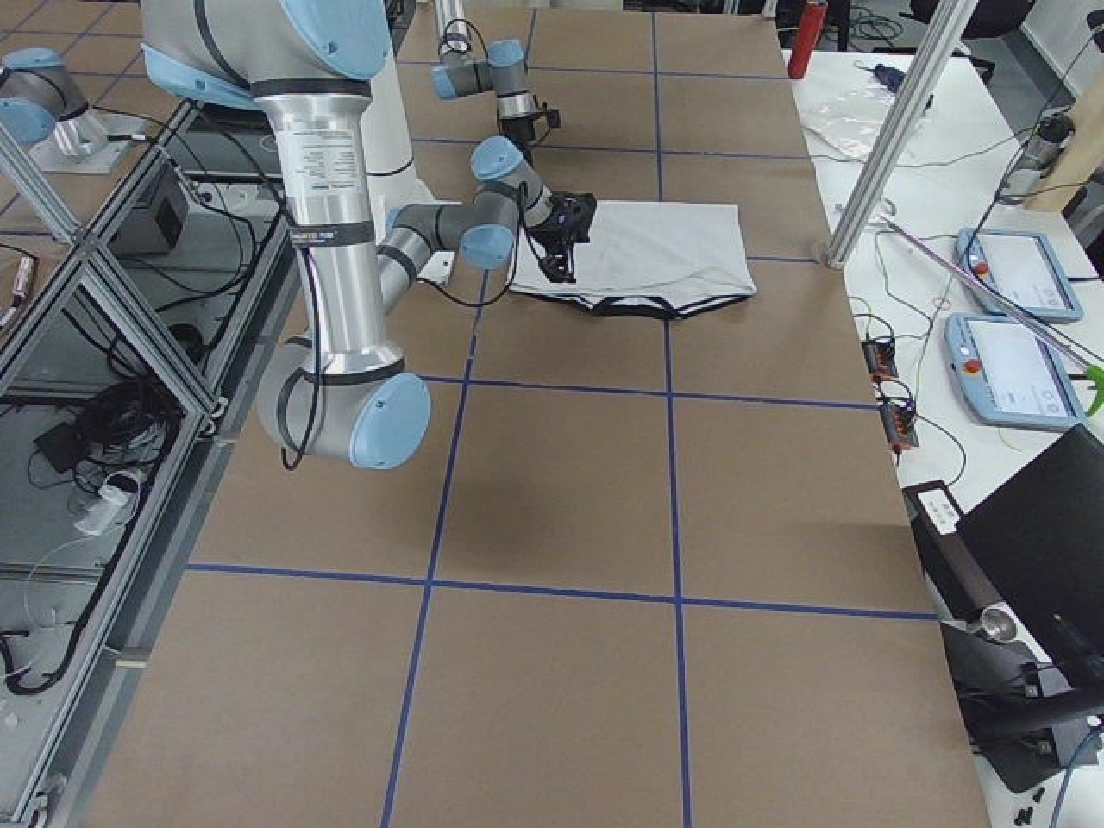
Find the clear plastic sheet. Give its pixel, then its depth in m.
(853, 114), 1.973 m
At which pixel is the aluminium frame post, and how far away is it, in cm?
(953, 28), 101.2 cm
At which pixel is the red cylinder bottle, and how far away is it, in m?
(809, 26), 1.991 m
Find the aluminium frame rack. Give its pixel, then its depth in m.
(142, 337), 1.797 m
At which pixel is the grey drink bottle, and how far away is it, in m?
(1054, 131), 1.583 m
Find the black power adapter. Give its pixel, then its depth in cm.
(62, 447), 198.1 cm
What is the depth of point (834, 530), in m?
1.079
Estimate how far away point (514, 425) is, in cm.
119.4
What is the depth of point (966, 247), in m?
1.600
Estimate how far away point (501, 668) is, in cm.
95.1
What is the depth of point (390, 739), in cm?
89.5
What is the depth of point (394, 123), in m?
1.209
